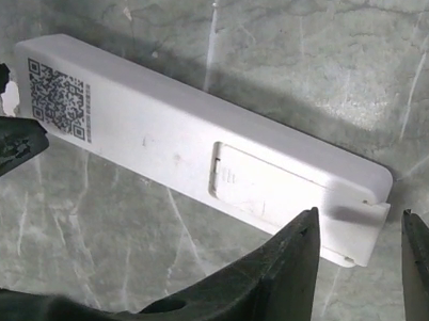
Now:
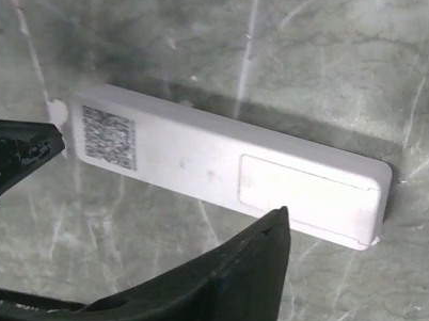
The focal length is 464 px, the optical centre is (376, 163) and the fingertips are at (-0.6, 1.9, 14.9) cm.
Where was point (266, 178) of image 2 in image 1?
[246, 175]
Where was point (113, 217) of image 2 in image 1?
[79, 210]
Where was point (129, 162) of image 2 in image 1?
[83, 132]
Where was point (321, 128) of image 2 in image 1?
[303, 115]
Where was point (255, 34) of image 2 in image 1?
[222, 1]
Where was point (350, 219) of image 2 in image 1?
[335, 224]
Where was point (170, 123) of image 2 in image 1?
[131, 92]
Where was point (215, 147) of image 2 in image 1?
[184, 128]
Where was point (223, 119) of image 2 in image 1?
[193, 92]
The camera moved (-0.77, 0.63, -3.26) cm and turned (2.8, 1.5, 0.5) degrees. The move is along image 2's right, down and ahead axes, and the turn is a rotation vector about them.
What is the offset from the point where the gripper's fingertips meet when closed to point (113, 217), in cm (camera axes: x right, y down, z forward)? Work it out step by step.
Same point in image 1: (79, 210)
Lens distortion: small
Without the rotation = (79, 210) rotated by (-2.8, -1.5, -0.5) degrees = (60, 237)
Parallax in x = 60 - 113 = -53 px
Pixels from centre = 60 - 376 = -316 px
Depth = (focal length * move right - pixels from centre * move ahead) / parallax = (464 * (-0.77) - (-316) * (-3.26)) / (-53) = (-357.28 - 1030.16) / (-53) = -1387.44 / (-53) = 26.2 cm
Right of the camera ~ -15.0 cm
Down from the camera ~ 3.1 cm
Offset = (right, down, depth) - fingertips = (-15.0, 3.1, 26.2) - (-0.6, 1.9, 14.9) = (-14.4, 1.2, 11.3) cm
Between the fingers? no
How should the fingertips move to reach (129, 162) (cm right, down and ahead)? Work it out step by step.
Same point in image 1: (83, 132)
Lens distortion: small
Without the rotation = (83, 132) rotated by (-2.8, -1.5, -0.5) degrees = (66, 157)
Parallax in x = 66 - 129 = -63 px
Pixels from centre = 66 - 376 = -310 px
Depth = (focal length * move right - pixels from centre * move ahead) / parallax = (464 * (-0.77) - (-310) * (-3.26)) / (-63) = (-357.28 - 1010.6) / (-63) = -1367.88 / (-63) = 21.7 cm
Right of the camera = (x - centre x) * depth / focal length = (129 - 376) * 21.7 / 464 = -11.6 cm
Down from the camera = (y - centre y) * depth / focal length = (162 - 163) * 21.7 / 464 = 0.0 cm
Offset = (right, down, depth) - fingertips = (-11.6, 0.0, 21.7) - (-0.6, 1.9, 14.9) = (-11.0, -1.9, 6.8) cm
Between the fingers? no
